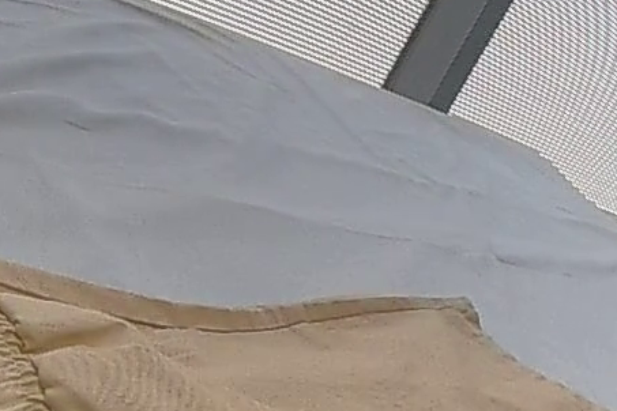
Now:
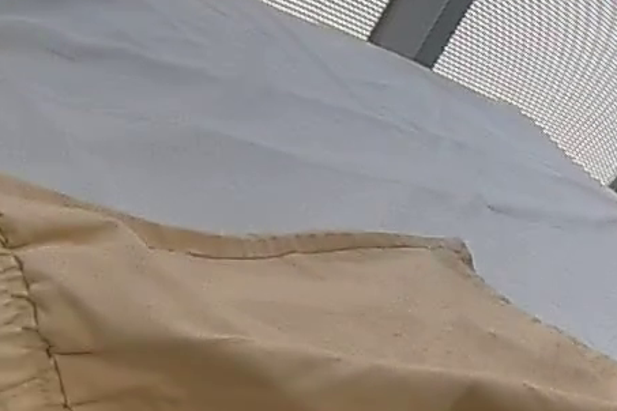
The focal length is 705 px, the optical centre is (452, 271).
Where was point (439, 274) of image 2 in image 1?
[444, 336]
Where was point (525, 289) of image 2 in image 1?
[531, 344]
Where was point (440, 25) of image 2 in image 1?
[459, 61]
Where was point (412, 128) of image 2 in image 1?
[425, 179]
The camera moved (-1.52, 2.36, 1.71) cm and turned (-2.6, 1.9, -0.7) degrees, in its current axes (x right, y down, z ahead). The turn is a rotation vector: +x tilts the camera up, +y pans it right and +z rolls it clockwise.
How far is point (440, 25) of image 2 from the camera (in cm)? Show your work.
Match in image 1: (459, 61)
Lens distortion: too large to triangulate
Depth by eye ≈ 150.3 cm
